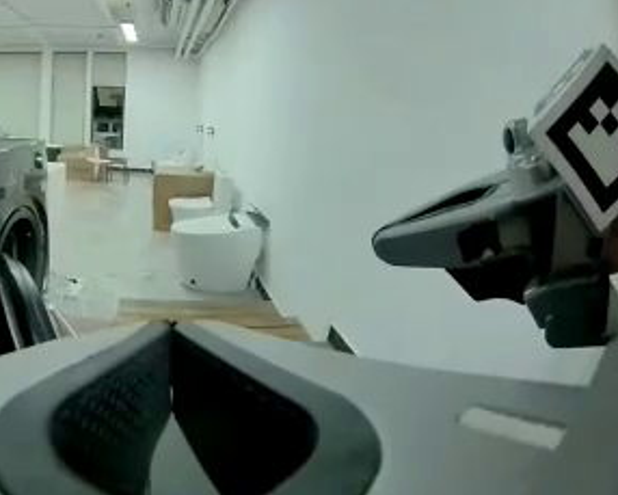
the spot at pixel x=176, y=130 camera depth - 4.25 m
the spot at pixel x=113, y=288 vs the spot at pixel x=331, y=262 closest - the spot at pixel x=331, y=262
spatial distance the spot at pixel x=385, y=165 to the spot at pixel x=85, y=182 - 4.49 m
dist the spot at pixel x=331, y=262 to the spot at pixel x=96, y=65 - 4.39 m
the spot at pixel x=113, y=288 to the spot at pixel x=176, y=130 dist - 3.06 m
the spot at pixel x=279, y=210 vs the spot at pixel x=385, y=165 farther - the spot at pixel x=279, y=210
